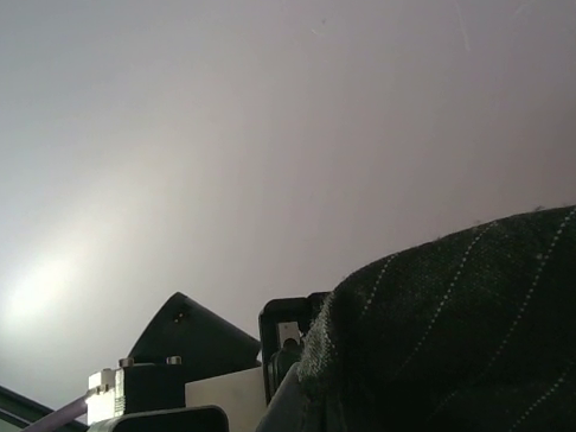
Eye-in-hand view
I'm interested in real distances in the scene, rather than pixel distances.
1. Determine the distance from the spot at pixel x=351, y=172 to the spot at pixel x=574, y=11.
Just about 0.318 m.
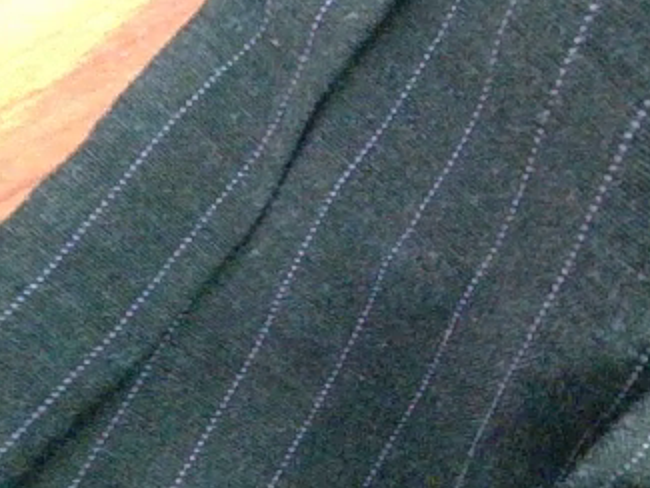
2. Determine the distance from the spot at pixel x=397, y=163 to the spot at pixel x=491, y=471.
Just about 0.043 m.
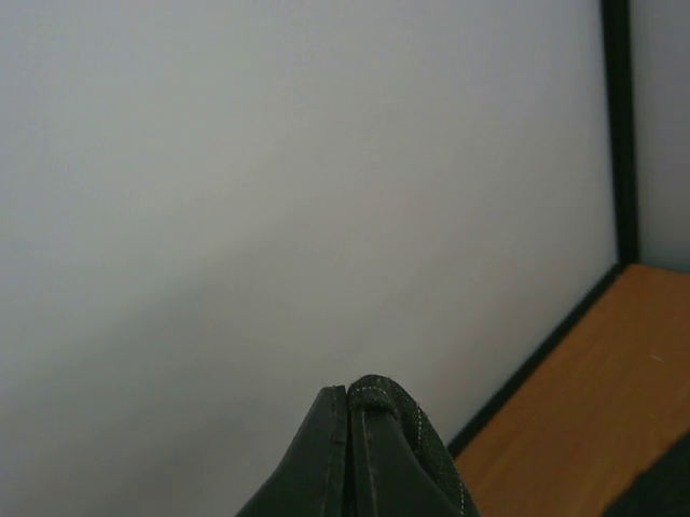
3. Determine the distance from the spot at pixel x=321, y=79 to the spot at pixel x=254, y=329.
Just about 0.252 m.
